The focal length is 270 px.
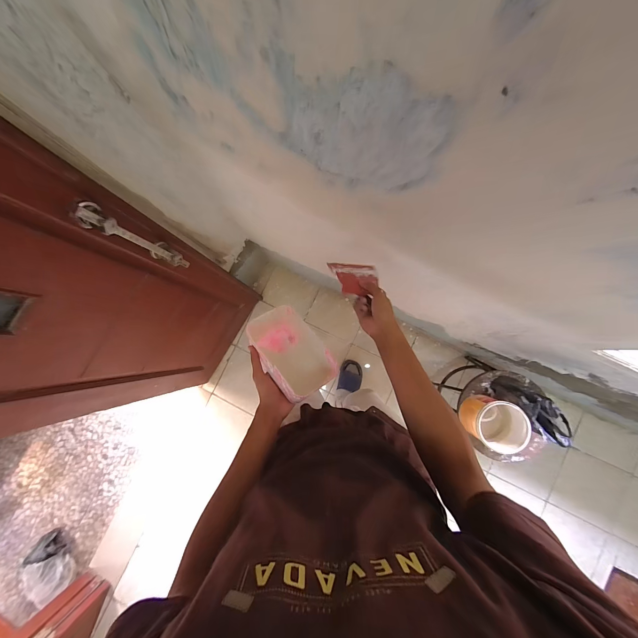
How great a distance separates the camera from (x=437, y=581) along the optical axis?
21.4 centimetres

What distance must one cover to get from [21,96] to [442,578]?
0.866 meters

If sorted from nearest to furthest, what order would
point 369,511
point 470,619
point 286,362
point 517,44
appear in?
point 470,619, point 517,44, point 369,511, point 286,362

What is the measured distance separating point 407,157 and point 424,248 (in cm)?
39.9

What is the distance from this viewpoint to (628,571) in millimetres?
1342

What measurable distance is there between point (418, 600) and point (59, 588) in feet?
7.538

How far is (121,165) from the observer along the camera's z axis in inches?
25.57

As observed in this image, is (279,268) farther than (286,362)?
Yes

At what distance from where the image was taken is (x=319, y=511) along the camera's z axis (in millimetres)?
321

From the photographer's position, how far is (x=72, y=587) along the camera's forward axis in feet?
4.632

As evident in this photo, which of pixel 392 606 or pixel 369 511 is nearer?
pixel 392 606

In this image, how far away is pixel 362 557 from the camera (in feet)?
0.792

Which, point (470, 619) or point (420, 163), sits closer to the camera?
point (470, 619)

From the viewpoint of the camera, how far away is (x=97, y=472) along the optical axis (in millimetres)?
1620

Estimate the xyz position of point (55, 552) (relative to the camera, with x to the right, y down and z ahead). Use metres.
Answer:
(-1.466, 1.296, 1.526)

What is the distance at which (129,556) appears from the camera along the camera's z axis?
59.07 inches

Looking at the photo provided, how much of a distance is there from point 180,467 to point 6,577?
3.792 ft

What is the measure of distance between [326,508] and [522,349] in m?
1.008

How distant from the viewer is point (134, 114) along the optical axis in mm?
628

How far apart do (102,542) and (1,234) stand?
73.17 inches

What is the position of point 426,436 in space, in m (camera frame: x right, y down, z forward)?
(0.169, 0.185, 0.433)

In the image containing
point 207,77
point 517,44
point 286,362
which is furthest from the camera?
point 286,362

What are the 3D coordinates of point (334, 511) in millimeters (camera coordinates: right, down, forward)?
(18, 224, 319)
